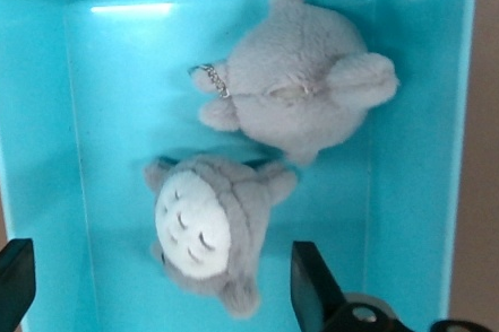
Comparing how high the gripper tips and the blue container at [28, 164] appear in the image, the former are lower.
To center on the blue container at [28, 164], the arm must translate left.
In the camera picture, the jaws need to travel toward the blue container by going up.
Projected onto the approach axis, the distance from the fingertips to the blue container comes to 10.2 centimetres.
